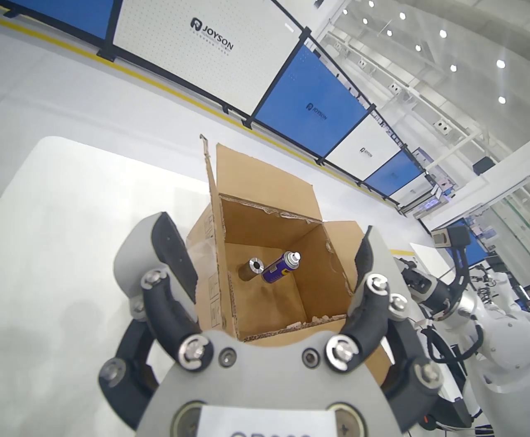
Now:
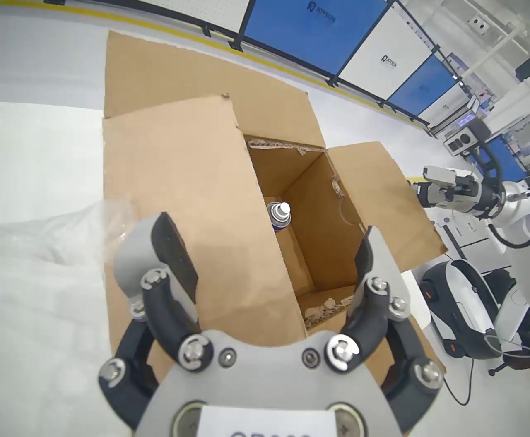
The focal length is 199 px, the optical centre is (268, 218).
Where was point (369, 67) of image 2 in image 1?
[350, 155]
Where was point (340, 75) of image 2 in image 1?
[326, 157]
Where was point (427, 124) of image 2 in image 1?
[397, 204]
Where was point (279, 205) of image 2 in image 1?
[293, 254]
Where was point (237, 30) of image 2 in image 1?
[249, 114]
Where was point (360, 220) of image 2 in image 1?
[343, 270]
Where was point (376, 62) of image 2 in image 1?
[356, 152]
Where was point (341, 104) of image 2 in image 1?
[326, 180]
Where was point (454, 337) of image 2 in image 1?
hidden
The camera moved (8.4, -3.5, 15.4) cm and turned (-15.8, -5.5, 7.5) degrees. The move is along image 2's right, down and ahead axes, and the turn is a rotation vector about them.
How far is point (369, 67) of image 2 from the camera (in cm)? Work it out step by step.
Match in image 1: (350, 155)
Lens distortion: too large to triangulate
Estimated depth: about 253.6 cm
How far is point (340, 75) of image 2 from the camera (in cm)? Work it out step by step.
Match in image 1: (326, 157)
Lens distortion: too large to triangulate
Estimated depth: about 254.7 cm
